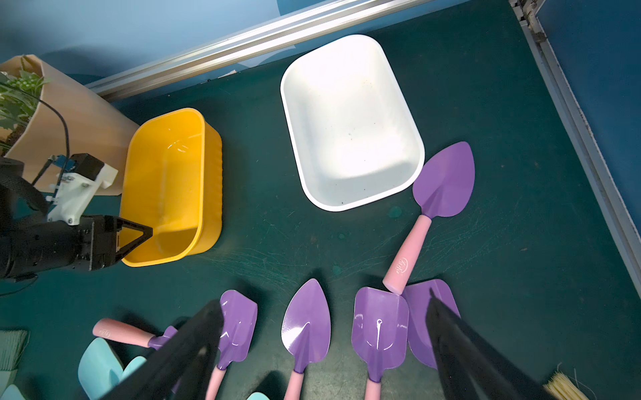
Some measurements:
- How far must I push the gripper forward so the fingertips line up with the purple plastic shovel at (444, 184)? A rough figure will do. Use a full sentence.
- The purple plastic shovel at (444, 184) lies ahead of the gripper tips, along the gripper axis, by 23 centimeters.
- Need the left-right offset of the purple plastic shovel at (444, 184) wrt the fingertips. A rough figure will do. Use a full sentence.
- Lining my fingers up with the purple plastic shovel at (444, 184) takes a sideways move of 17 centimeters right.
